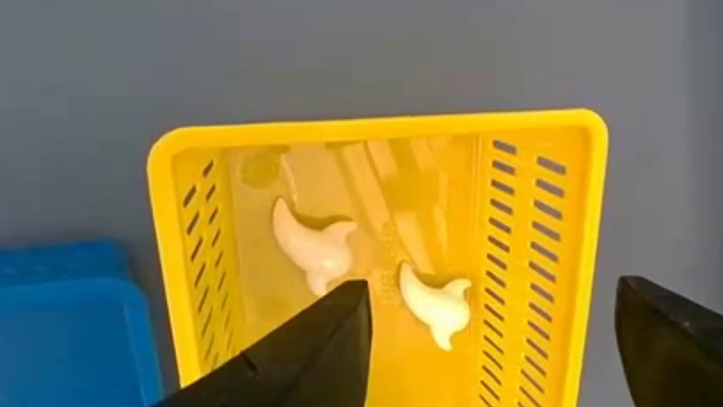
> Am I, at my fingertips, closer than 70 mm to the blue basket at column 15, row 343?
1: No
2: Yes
1
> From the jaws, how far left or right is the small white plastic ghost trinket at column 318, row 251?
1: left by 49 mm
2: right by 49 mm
1
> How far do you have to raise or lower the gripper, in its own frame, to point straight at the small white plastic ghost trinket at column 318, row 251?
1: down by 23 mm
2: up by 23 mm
1
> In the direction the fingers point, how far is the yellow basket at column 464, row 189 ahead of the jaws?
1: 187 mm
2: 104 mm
2
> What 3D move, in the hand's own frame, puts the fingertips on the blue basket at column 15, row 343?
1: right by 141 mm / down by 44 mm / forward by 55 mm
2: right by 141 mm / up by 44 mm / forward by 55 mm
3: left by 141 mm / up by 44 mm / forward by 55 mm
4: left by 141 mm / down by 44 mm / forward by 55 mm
4
